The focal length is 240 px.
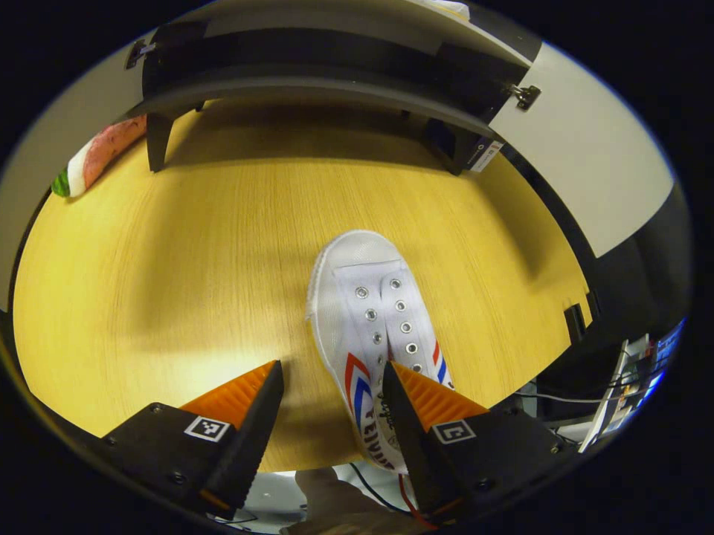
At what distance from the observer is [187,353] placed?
13.8 centimetres

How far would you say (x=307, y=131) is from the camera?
1.032 feet

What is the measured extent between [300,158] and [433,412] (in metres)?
0.321

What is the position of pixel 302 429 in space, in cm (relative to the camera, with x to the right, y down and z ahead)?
(-3.8, 13.7, 13.6)

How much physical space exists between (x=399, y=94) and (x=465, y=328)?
0.308 m

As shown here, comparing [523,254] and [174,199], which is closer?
[174,199]

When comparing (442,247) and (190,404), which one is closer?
(190,404)

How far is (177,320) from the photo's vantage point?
0.147 m

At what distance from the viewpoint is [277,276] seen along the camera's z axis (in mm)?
189

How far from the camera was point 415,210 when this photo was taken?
27.6cm

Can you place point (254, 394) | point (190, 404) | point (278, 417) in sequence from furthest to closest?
point (278, 417)
point (254, 394)
point (190, 404)

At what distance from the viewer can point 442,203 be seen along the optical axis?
0.301 metres

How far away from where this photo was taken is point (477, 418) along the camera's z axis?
7.3 centimetres

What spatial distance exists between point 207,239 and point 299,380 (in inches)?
6.36

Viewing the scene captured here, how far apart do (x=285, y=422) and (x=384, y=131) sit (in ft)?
1.616

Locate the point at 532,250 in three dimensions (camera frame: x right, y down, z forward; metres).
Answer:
(0.296, -0.034, 0.322)

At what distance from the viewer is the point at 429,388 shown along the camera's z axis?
0.362 feet

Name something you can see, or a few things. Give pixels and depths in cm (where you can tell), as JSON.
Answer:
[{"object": "white shoe", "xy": [373, 319]}, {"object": "shoe cabinet", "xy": [321, 70]}, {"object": "watermelon-slice toy", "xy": [99, 152]}, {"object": "wooden table", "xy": [172, 282], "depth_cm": 16.0}]
